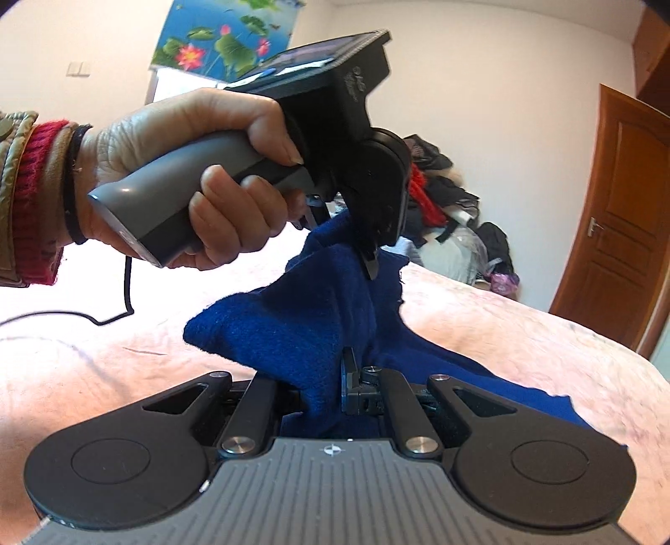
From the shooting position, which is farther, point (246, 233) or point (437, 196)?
point (437, 196)

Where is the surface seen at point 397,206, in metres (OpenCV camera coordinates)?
(0.050, -0.057, 0.230)

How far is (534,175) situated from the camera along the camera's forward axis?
6.306ft

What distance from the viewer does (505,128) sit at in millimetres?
1968

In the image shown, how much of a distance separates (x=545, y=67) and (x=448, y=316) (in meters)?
2.597

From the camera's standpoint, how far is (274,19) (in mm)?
2099

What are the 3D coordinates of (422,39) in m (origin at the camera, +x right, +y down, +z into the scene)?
(0.832, -2.223, 2.162)

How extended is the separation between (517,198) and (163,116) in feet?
8.133

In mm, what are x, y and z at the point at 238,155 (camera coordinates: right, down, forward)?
(-50, -67, 154)

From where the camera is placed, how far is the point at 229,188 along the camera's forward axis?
146 millimetres

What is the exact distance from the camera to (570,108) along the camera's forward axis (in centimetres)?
161.7

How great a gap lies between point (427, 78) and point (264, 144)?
2.816 metres

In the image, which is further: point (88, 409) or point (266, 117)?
point (88, 409)

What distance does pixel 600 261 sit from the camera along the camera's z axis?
1683 mm

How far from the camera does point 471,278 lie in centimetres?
192.2

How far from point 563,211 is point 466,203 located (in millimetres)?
813

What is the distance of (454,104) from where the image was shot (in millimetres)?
2151

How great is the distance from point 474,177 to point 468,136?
1.115 ft

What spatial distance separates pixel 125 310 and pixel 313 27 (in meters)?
3.404

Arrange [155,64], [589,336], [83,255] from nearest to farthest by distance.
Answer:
[83,255], [589,336], [155,64]

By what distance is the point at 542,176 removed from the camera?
188.5 centimetres

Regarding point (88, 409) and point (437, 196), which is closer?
point (88, 409)

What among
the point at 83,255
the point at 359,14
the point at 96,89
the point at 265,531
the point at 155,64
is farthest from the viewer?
the point at 359,14
